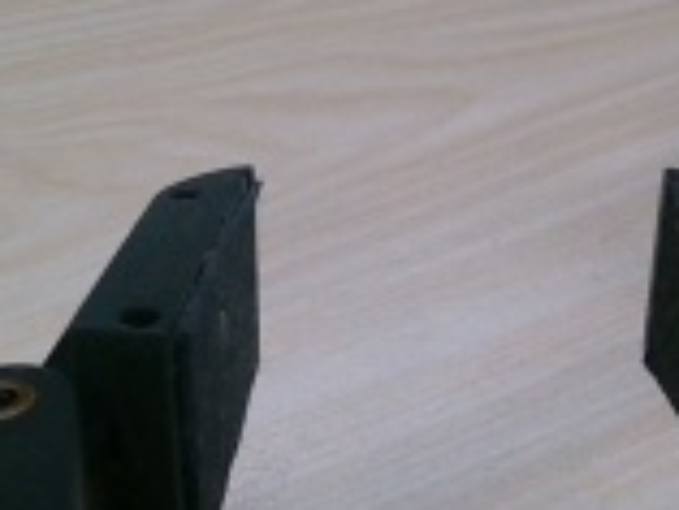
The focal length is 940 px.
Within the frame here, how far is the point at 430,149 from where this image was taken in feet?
0.813

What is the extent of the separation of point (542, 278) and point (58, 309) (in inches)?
4.34

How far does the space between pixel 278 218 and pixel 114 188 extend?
4.0 cm

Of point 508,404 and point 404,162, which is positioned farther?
point 404,162

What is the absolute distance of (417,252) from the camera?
0.225 meters

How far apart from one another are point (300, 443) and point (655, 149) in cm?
13.4

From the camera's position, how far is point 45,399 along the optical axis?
7.5cm

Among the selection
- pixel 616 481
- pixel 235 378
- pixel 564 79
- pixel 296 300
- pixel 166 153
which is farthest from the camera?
pixel 564 79

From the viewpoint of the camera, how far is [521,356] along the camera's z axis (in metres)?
0.208

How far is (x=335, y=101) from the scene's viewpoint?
0.257 metres

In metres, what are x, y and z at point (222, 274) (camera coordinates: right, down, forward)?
(-0.011, 0.002, 0.095)

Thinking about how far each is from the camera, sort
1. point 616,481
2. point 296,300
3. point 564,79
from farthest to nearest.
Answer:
1. point 564,79
2. point 296,300
3. point 616,481

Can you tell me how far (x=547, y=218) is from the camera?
0.772ft

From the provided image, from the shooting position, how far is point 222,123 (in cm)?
24.7

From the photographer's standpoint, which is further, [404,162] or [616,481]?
[404,162]

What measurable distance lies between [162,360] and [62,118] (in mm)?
180

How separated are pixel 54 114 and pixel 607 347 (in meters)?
0.149

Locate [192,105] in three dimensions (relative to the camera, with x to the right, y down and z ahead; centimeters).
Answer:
(-3.8, -4.0, 25.1)

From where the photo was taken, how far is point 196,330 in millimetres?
82

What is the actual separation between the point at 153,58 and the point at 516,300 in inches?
4.76

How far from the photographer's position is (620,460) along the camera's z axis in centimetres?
19.3

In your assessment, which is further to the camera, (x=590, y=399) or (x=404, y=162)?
(x=404, y=162)

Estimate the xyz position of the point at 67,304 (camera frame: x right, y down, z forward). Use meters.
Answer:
(-0.058, 0.011, 0.207)
